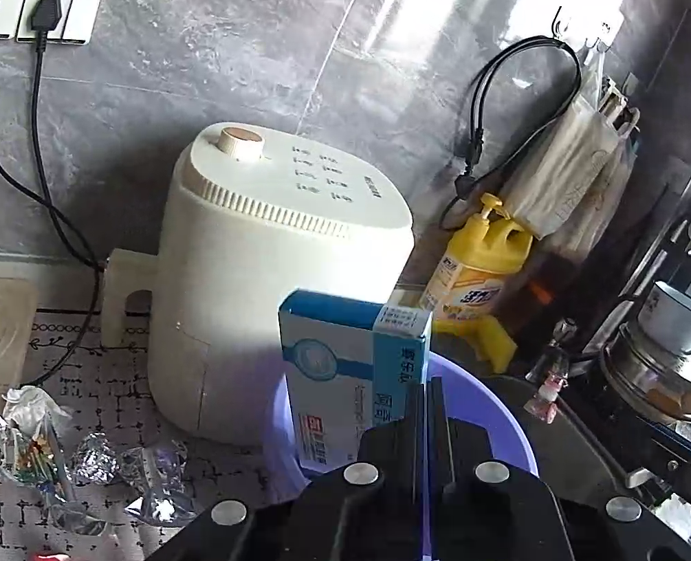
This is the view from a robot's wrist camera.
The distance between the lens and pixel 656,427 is 150 millimeters.
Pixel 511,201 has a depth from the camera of 583 millimeters.
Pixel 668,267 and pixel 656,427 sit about 684 millimeters from each other.
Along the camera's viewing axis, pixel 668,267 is 638 millimeters out.
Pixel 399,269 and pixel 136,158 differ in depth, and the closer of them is pixel 399,269.
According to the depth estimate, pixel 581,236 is 633 millimeters from the camera.
